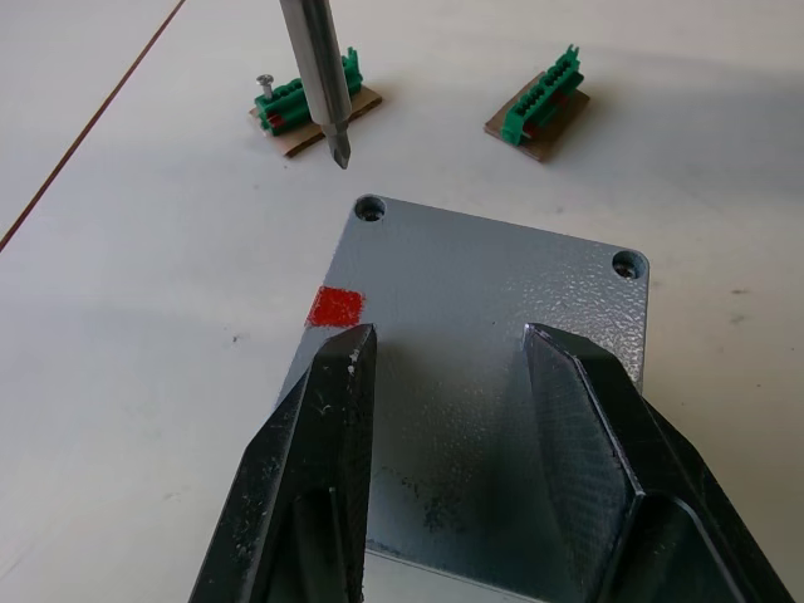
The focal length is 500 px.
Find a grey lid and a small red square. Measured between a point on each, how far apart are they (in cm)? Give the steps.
Grey lid: pixel (483, 325), depth ≈ 10.4 cm
Small red square: pixel (334, 305), depth ≈ 10.7 cm
Offset in the image plane ≈ 3.2 cm
Depth offset = 10.7 − 10.4 = 0.3 cm
Total distance = √(offset in the image plane² + depth offset²) = √(3.2² + 0.3²) = 3.2 cm
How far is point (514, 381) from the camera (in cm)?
9.8
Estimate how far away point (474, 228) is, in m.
0.115
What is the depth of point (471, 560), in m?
0.083
